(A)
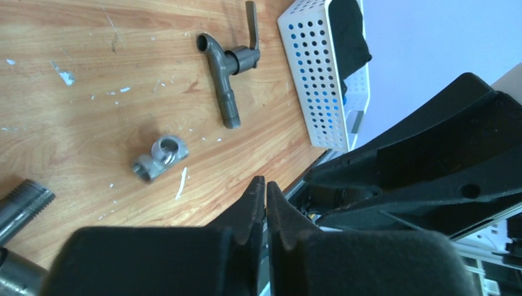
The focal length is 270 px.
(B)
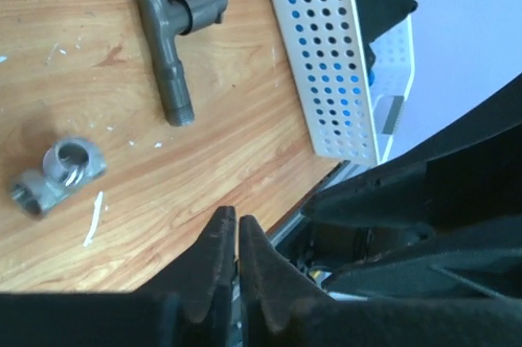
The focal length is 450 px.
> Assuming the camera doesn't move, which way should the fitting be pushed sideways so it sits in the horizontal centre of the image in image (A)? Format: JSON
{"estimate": "right"}
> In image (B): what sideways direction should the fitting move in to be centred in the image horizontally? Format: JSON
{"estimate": "right"}
